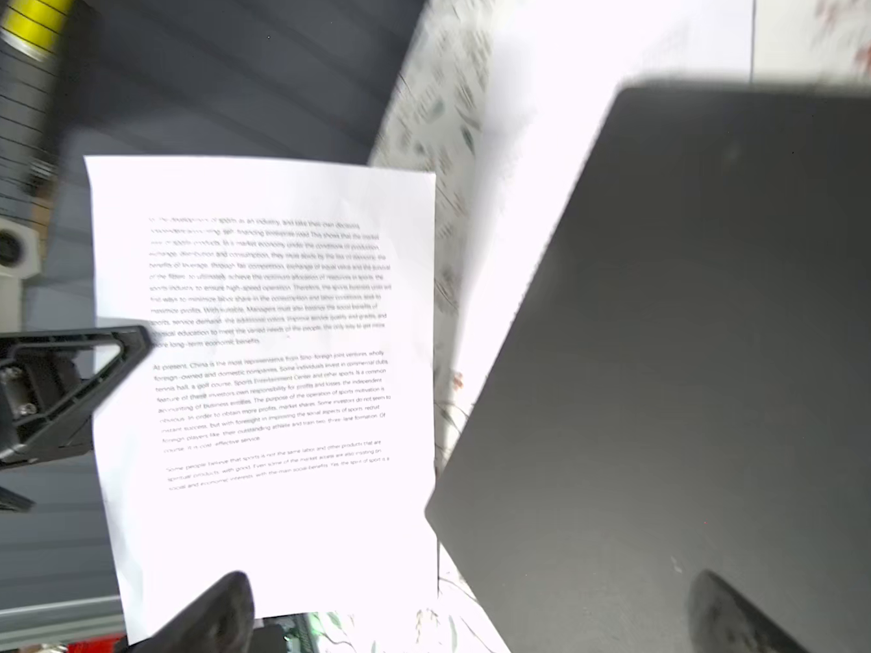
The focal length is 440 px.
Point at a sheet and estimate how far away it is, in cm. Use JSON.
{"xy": [263, 437], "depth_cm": 28.7}
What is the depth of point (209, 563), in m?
0.284
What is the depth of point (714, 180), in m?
0.226
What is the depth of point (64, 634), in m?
0.594
